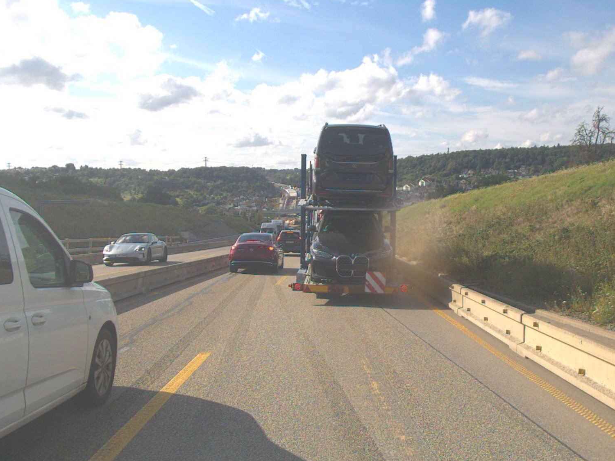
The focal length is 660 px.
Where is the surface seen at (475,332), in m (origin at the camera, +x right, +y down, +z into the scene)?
(2.62, 1.52, 10.24)

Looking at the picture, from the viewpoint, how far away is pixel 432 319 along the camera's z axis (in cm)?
1173

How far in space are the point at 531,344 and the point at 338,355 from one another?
8.05ft

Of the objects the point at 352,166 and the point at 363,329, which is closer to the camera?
the point at 363,329

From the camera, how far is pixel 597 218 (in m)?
25.6

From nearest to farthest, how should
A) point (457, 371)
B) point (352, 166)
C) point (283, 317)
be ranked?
point (457, 371) < point (283, 317) < point (352, 166)

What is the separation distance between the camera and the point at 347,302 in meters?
14.6

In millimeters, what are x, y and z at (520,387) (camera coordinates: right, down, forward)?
(2094, 1477, 6413)

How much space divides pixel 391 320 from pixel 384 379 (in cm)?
482

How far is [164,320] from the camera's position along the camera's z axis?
11.5 metres

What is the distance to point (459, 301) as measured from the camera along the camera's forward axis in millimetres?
13118

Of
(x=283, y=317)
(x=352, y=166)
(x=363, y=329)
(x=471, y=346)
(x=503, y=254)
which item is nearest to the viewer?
(x=471, y=346)

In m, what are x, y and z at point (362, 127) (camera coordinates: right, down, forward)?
(1.20, -2.13, 14.32)

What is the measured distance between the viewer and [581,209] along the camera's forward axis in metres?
33.9

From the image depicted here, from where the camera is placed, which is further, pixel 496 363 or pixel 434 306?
pixel 434 306

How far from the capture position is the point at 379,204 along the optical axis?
1500 centimetres

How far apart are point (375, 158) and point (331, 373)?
787 centimetres

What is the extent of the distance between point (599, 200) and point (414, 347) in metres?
23.6

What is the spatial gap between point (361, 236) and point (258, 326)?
436 centimetres

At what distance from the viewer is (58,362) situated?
484cm

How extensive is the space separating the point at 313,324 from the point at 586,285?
5540 mm

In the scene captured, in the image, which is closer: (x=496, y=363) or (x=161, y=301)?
(x=496, y=363)

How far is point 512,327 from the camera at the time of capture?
30.4 feet
